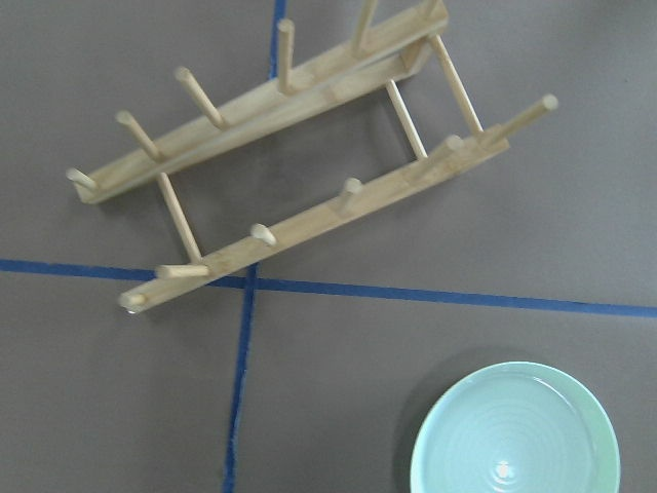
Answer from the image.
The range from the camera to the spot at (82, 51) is 41.3cm.
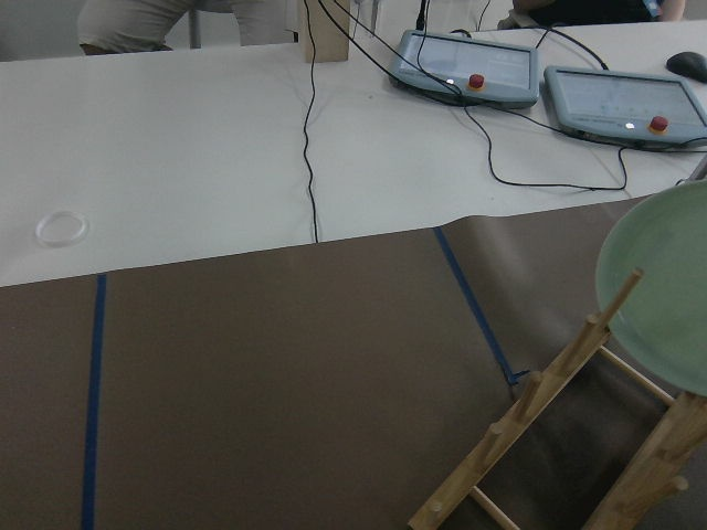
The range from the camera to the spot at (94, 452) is 45.7cm.
